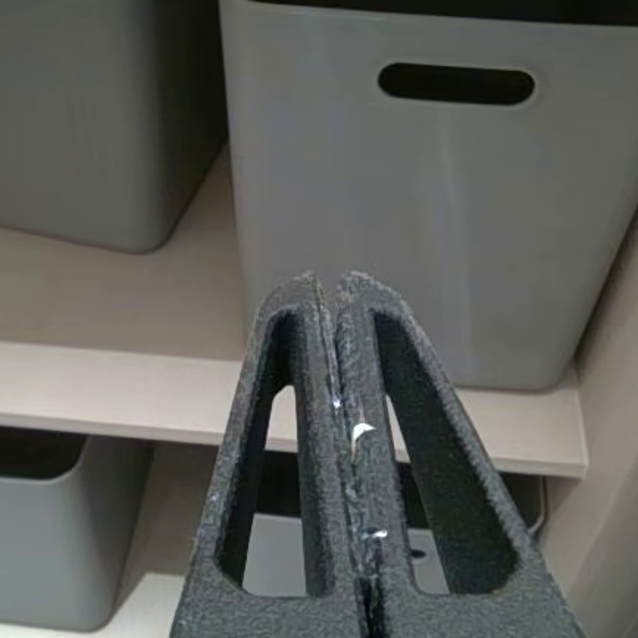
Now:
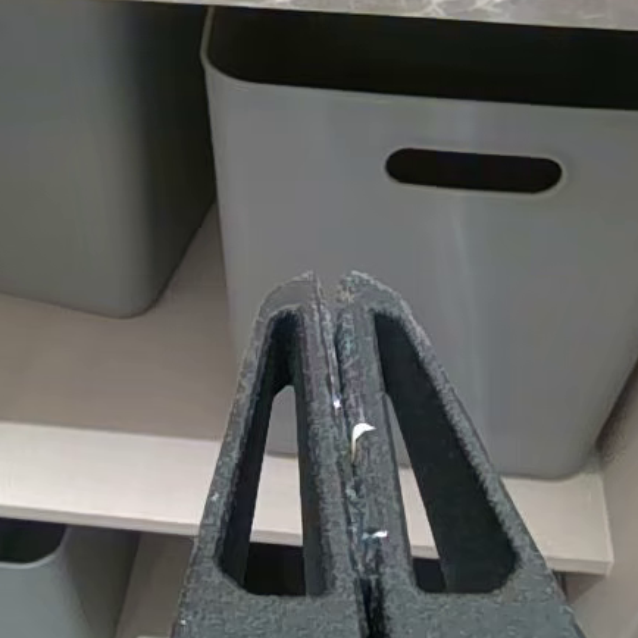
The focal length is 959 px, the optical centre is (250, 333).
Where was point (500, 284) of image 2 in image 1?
[482, 194]
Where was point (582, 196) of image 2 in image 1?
[554, 106]
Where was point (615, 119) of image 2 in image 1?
[580, 33]
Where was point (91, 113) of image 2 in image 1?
[111, 51]
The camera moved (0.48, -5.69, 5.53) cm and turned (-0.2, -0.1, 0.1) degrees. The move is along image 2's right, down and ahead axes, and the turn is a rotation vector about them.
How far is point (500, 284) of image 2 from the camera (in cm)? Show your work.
Same point in image 1: (482, 194)
Lens distortion: small
With the camera's turn undone = (482, 194) rotated by (0.2, 0.1, -0.1) degrees = (484, 190)
Disparity in y = 190 - 284 = -94 px
Pixels from centre = 190 - 333 = -143 px
Depth = (focal length * move down - pixels from centre * move ahead) / disparity = (959 * (-5.69) - (-143) * 5.53) / (-94) = (-5456.71 - (-790.79)) / (-94) = -4665.92 / (-94) = 49.6 cm
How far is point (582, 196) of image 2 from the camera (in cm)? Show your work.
Same point in image 1: (554, 106)
Lens distortion: small
With the camera's turn undone = (554, 106) rotated by (0.2, 0.1, -0.1) degrees = (556, 102)
Disparity in y = 102 - 196 = -94 px
Pixels from centre = 102 - 333 = -231 px
Depth = (focal length * move down - pixels from centre * move ahead) / disparity = (959 * (-5.69) - (-231) * 5.53) / (-94) = (-5456.71 - (-1277.43)) / (-94) = -4179.28 / (-94) = 44.5 cm
